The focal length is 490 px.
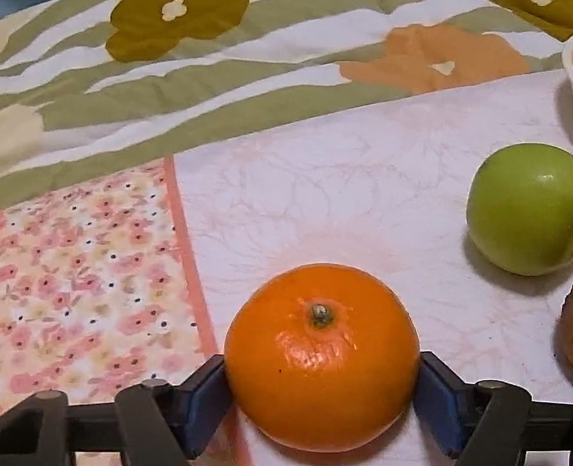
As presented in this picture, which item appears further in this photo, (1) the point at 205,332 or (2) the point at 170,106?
(2) the point at 170,106

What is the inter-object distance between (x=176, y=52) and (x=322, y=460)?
70.5 centimetres

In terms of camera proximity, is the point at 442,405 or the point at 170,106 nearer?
the point at 442,405

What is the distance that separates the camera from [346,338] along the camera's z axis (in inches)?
4.89

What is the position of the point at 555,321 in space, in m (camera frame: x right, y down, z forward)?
(0.104, 0.034, 0.166)

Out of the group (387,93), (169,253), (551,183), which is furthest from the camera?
(387,93)

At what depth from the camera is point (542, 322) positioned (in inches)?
6.56

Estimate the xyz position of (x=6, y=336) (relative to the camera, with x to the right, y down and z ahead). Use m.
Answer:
(-0.127, 0.045, 0.189)

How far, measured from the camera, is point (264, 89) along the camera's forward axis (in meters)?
0.62

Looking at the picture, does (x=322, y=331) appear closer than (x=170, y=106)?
Yes

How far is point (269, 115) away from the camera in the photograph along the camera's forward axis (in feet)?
1.91

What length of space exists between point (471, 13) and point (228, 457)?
0.78m

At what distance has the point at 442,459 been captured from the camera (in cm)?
13.8

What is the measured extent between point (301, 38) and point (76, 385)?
0.65 meters

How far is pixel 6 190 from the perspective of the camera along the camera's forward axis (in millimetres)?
575

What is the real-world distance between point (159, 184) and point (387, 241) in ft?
0.39

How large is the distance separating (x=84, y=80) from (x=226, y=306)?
2.159ft

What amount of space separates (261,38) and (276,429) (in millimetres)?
682

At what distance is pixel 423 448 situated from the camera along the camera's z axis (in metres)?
0.14

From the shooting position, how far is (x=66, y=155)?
604mm

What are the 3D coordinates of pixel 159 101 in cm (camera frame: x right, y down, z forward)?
(-17.8, -18.2, 64.2)

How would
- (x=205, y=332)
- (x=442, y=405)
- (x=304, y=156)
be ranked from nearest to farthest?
(x=442, y=405), (x=205, y=332), (x=304, y=156)

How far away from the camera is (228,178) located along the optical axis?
0.791 ft
